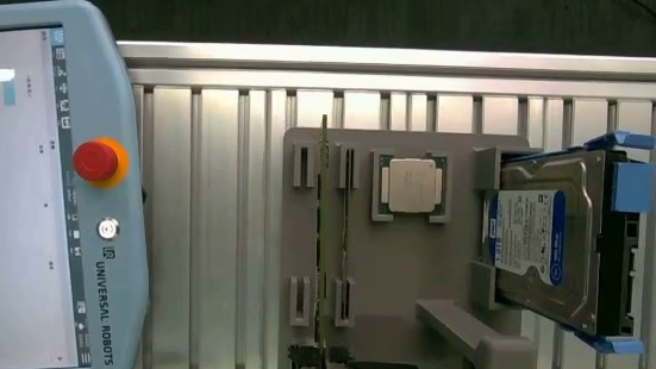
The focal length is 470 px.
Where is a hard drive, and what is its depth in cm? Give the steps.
Location: (558, 236)
Edges: (553, 319), (569, 152)
Size in pixels = √((569 - 553)² + (319 - 152)²) = 168 px
Actual size ≈ 10.3 cm
Distance = focal length × actual size / size in pixels = 470 × 10.3 / 168 = 28.8 cm
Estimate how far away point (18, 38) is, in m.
0.350
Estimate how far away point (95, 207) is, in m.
0.350
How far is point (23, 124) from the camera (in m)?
0.353
